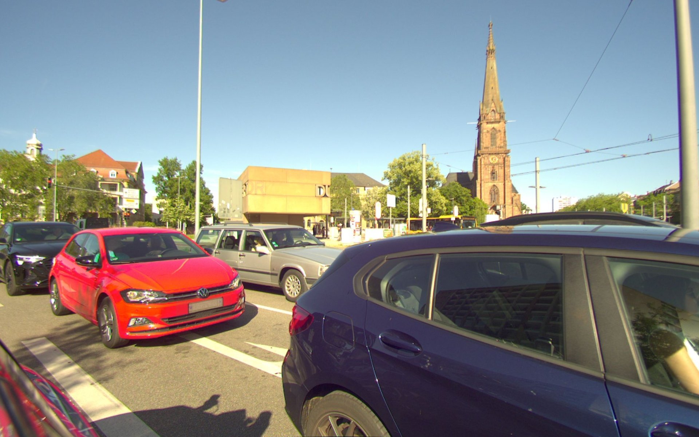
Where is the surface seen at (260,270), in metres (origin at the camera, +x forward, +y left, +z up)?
(7.27, 1.69, -1.04)

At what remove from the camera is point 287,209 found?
38984 millimetres

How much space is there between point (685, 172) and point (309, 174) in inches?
1382

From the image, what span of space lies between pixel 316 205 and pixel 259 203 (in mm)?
6216

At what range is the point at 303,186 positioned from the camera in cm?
3973

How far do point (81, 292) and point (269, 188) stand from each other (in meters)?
33.8

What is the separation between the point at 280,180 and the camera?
127 ft

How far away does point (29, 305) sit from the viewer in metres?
6.92

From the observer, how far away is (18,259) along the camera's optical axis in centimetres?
760

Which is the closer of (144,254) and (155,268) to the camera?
(155,268)

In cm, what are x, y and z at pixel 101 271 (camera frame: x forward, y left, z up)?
(462, 309, -68)

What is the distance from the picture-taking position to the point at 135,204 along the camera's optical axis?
44.9 metres

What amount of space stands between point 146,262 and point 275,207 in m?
33.8

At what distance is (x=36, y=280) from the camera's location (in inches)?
303

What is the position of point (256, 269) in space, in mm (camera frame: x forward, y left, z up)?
(7320, 1772, -1027)

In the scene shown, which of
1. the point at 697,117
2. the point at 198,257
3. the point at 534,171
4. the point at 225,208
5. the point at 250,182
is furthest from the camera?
the point at 250,182

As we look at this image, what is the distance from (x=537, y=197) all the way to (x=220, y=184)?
85.4 feet

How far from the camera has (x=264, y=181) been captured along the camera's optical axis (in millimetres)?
38150

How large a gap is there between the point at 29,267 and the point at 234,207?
7948mm

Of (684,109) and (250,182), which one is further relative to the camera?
(250,182)

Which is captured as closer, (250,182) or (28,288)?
(28,288)

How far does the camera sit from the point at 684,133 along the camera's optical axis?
6570 mm

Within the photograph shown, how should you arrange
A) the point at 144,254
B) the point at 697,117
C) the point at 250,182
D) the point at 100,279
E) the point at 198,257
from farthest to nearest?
the point at 250,182, the point at 697,117, the point at 144,254, the point at 198,257, the point at 100,279
